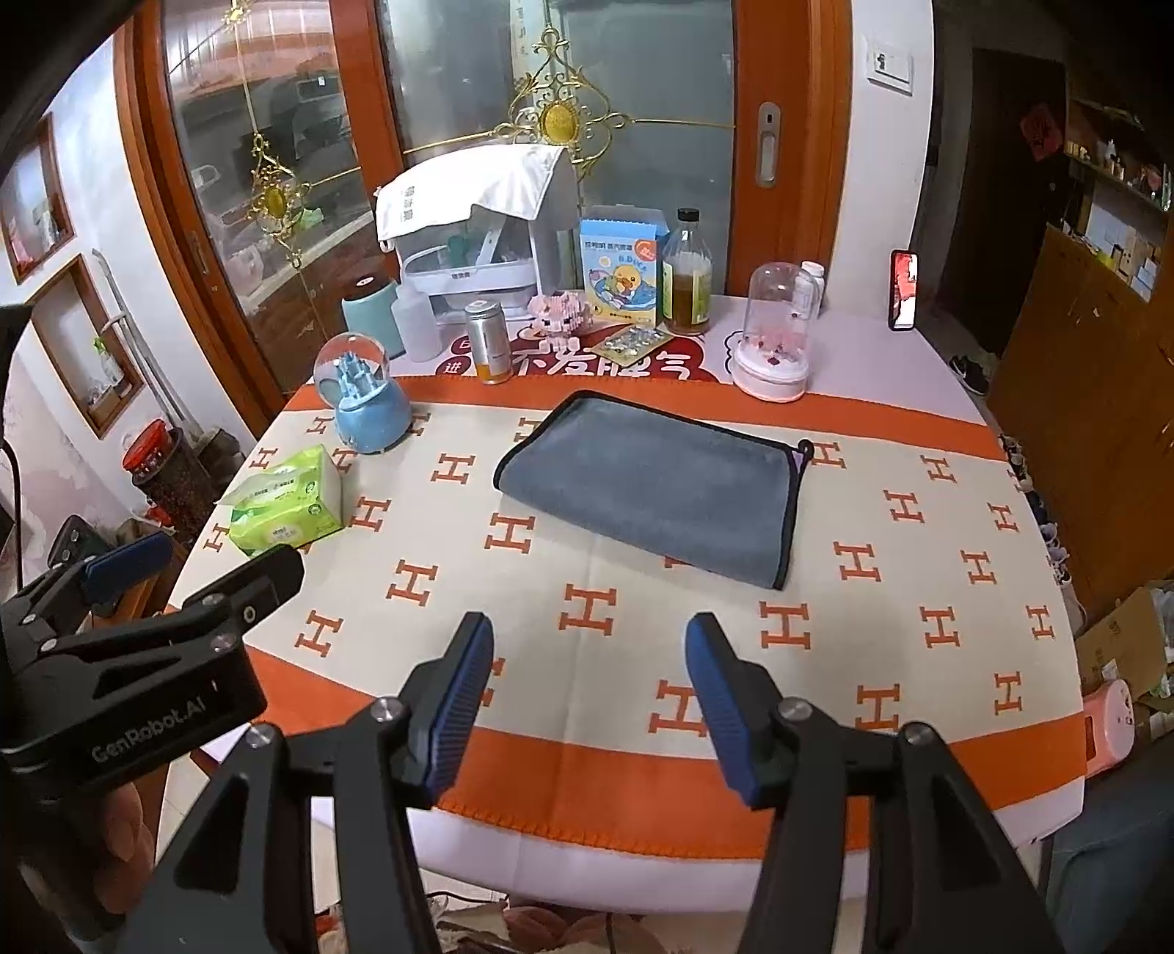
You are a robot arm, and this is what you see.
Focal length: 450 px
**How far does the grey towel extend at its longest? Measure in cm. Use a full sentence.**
The actual length of the grey towel is close to 30.2 cm.

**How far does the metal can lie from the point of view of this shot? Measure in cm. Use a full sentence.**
Measured from the camera, the metal can is 54.5 cm away.

